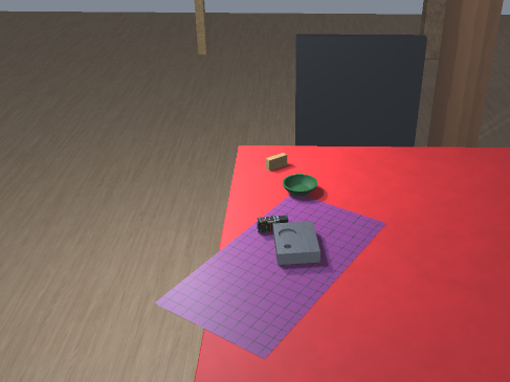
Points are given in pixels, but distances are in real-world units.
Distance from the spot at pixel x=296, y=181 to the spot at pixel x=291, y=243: 27.6 cm
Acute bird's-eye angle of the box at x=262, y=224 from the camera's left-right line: 7°
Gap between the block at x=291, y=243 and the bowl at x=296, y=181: 12.7 cm
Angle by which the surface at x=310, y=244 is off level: 0°
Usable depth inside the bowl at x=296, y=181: 2.0 cm
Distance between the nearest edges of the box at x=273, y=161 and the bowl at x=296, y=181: 8.2 cm
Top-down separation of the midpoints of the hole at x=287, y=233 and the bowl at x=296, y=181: 21.6 cm
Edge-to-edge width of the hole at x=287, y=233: 3.7 cm
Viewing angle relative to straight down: 59°
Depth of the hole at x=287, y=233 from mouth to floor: 0.4 cm
